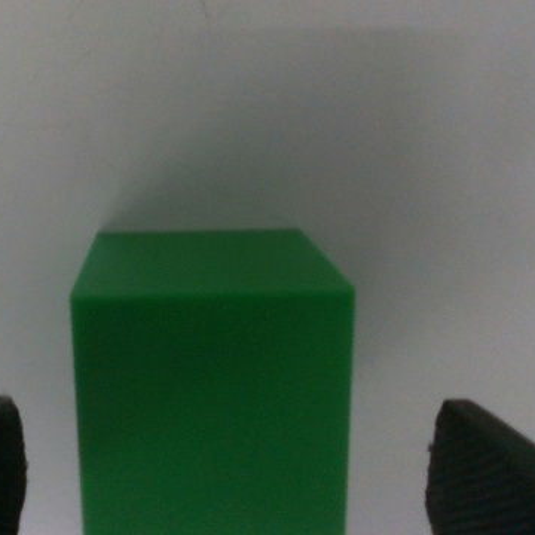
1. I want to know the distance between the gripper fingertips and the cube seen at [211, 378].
roughly 1.6 cm
